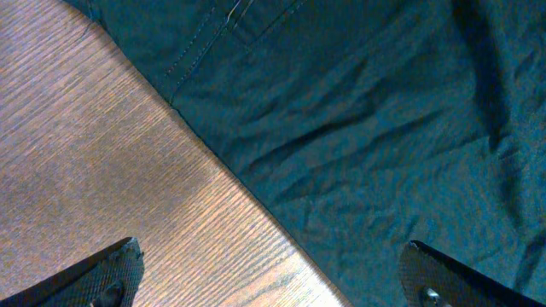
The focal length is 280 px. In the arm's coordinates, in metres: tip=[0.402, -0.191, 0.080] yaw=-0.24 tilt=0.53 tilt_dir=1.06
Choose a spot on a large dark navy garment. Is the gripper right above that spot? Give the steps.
Large dark navy garment: at (363, 103)
Spot straight below the gripper: (249, 215)
Offset right in the image ≈ 0.083 m
Offset up in the image ≈ 0.080 m
Image right, in the arm's axes = (cos(yaw), sin(yaw)) = (cos(-0.24), sin(-0.24)) = (0.971, -0.238)
Image up, in the arm's axes = (-sin(yaw), cos(yaw)) = (0.238, 0.971)
Move = offset right * image right + offset up * image up = 0.083 * (0.971, -0.238) + 0.080 * (0.238, 0.971) = (0.100, 0.058) m
New position = tip + move = (0.402, -0.191) + (0.100, 0.058) = (0.502, -0.133) m
Distance to move = sqrt(0.100^2 + 0.058^2) = 0.116 m
Lined up (within 0.02 m)? 0.116 >= 0.02, so no
